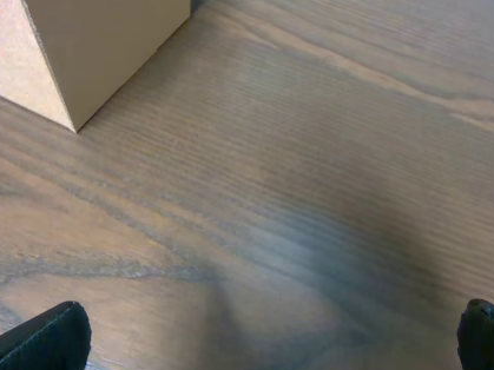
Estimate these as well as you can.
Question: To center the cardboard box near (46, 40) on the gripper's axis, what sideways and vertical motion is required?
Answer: 102 mm to the left, 62 mm up.

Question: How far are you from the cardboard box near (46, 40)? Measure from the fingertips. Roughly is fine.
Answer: About 165 mm.

